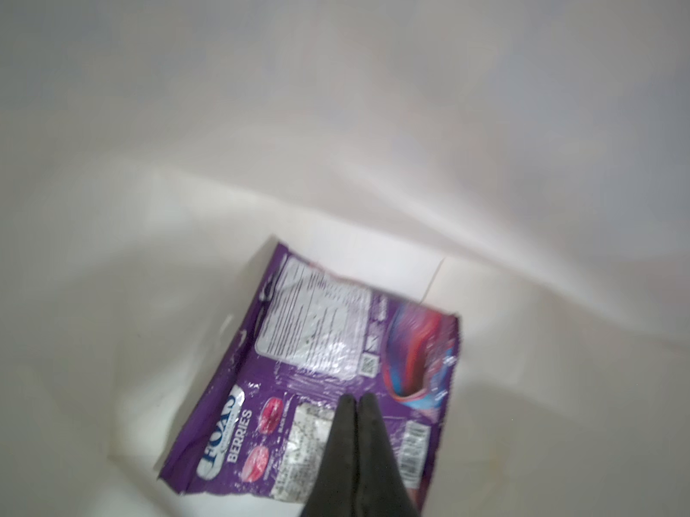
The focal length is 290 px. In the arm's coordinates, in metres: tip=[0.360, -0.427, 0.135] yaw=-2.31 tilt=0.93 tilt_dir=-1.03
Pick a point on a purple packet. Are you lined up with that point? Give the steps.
Purple packet: at (328, 338)
Going straight down, the gripper lands at: (292, 398)
Error right in the image ≈ 0.023 m
Error up in the image ≈ 0.037 m
Image right, in the arm's axes = (cos(yaw), sin(yaw)) = (cos(-2.31), sin(-2.31)) = (-0.674, -0.739)
Image up, in the arm's axes = (-sin(yaw), cos(yaw)) = (0.739, -0.674)
Move = error right * image right + error up * image up = 0.023 * (-0.674, -0.739) + 0.037 * (0.739, -0.674) = (0.012, -0.042) m
Target = tip + move = (0.360, -0.427) + (0.012, -0.042) = (0.372, -0.469) m
Distance to move = sqrt(0.012^2 + (-0.042)^2) = 0.044 m
Lined up (within 0.02 m)? 0.044 >= 0.02, so no
